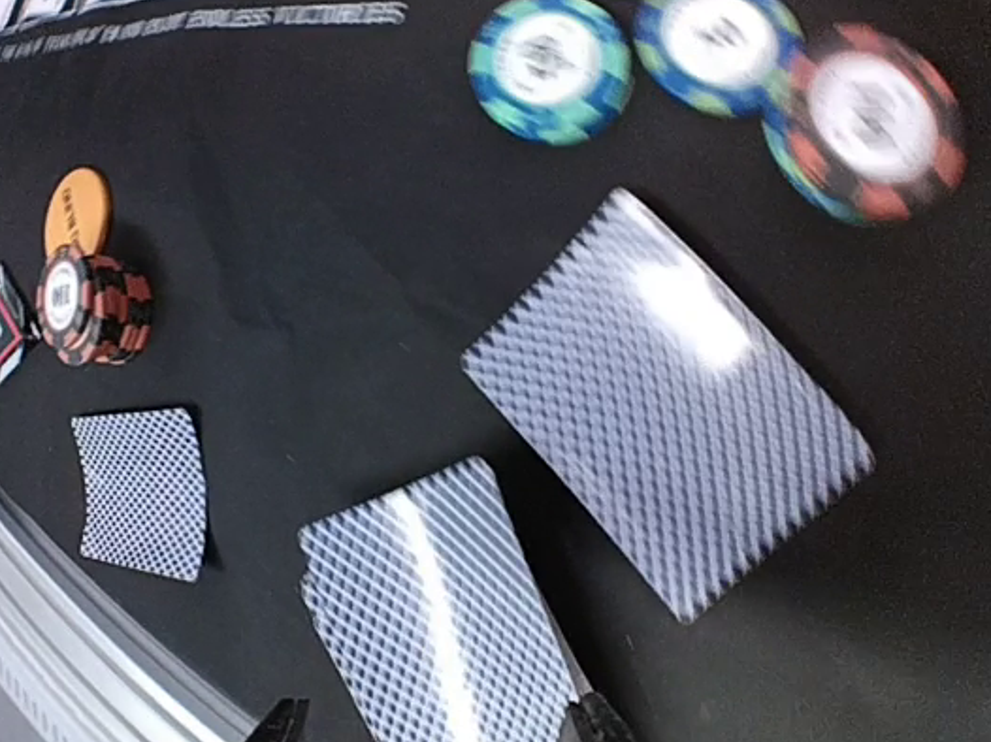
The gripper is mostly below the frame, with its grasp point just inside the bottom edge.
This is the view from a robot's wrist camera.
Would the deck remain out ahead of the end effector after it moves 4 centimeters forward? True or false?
true
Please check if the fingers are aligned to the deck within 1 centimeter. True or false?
false
